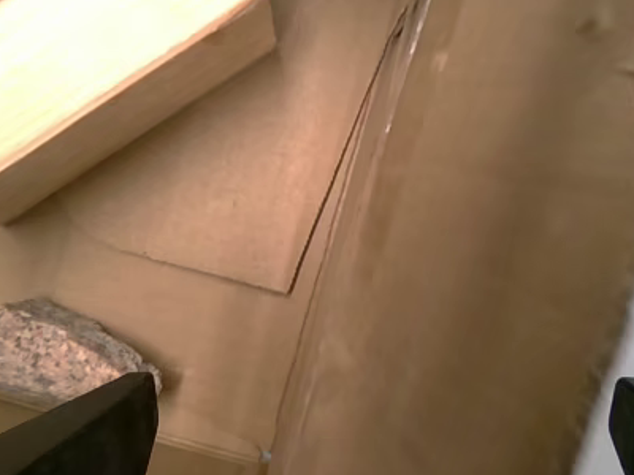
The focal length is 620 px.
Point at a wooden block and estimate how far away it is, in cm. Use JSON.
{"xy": [154, 13], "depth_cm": 16.5}
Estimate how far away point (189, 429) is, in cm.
25.0
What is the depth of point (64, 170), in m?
0.207
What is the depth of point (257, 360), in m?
0.245
